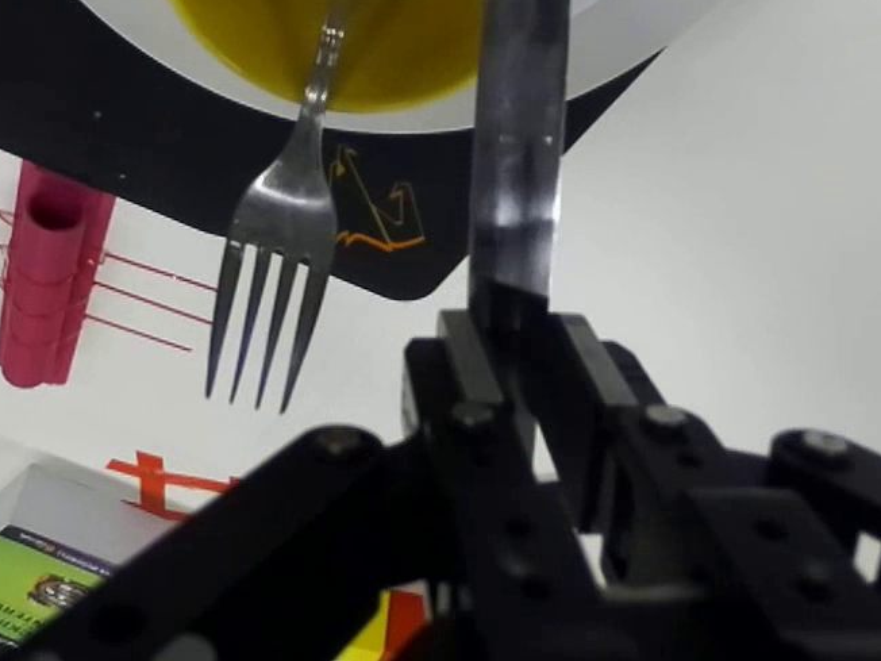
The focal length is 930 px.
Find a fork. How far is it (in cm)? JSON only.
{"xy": [289, 208], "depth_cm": 21.9}
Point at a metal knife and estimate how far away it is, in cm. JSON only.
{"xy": [524, 75], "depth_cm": 15.9}
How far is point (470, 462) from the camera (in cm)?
11.3
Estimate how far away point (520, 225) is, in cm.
16.2
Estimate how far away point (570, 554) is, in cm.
9.3
